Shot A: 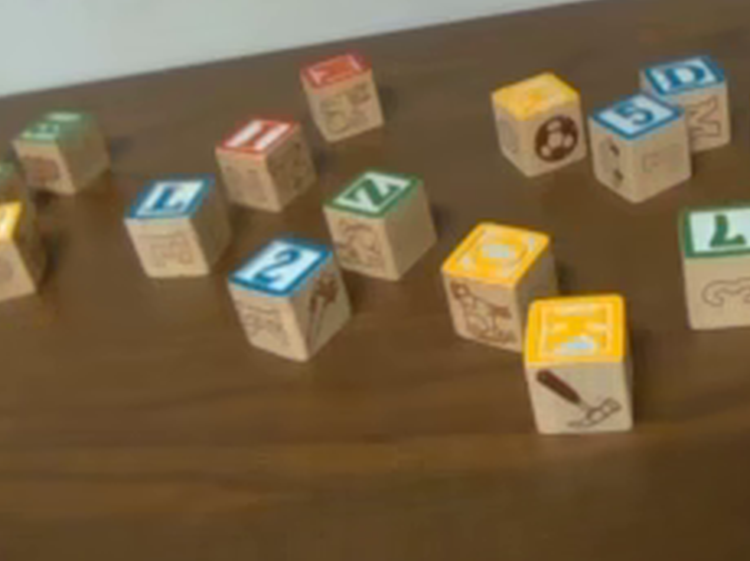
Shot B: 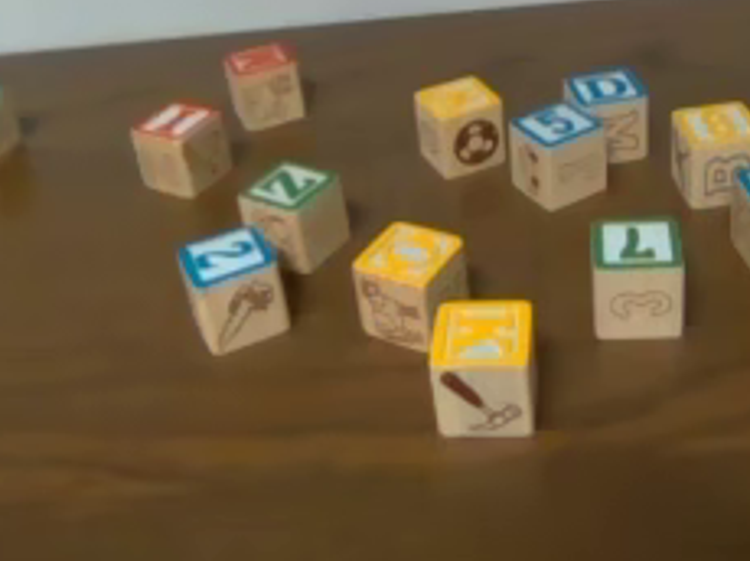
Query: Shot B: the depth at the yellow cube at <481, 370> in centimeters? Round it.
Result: 32
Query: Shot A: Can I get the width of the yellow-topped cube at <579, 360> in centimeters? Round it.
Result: 3
